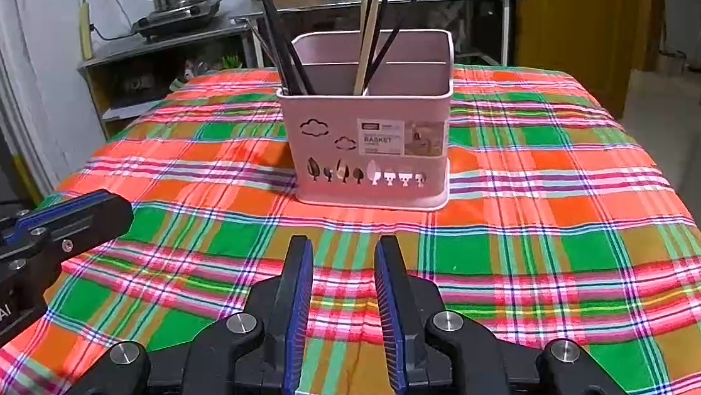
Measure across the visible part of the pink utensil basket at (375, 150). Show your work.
Physical size ≈ 13.9 cm
Opposite edges: (283, 116), (448, 120)
Size in pixels = √((448 - 283)² + (120 - 116)²) = 165 px
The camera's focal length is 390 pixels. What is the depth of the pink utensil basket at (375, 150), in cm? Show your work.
Depth = focal length × physical size / size in pixels = 390 × 13.9 / 165 = 32.9 cm
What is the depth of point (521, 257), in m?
0.274
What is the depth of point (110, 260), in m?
0.309
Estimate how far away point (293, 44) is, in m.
0.364
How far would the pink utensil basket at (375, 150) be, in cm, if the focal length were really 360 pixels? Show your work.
Depth = focal length × physical size / size in pixels = 360 × 13.9 / 165 = 30.3 cm
